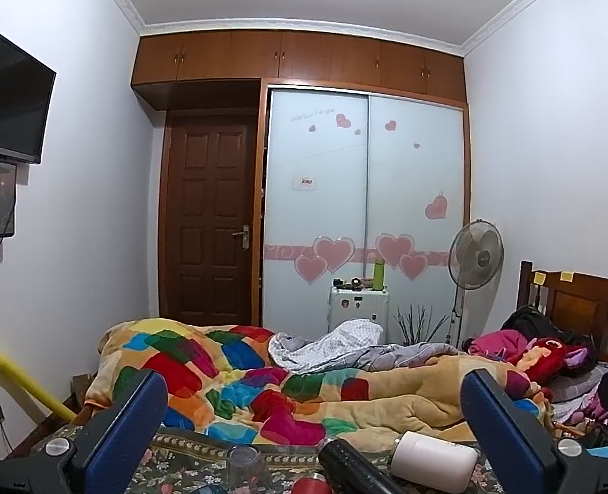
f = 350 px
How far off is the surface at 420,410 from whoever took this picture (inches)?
Roughly 31.7 inches from the viewpoint.
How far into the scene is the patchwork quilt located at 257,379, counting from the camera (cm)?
The camera is 102.5 centimeters from the patchwork quilt located at 257,379.
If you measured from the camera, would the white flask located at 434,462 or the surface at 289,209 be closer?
The white flask located at 434,462 is nearer the lens.
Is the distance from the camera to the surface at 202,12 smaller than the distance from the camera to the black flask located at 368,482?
nope
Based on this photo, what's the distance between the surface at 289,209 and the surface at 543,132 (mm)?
My estimate is 1683 millimeters.
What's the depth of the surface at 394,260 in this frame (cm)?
The depth is 241.6 centimeters.
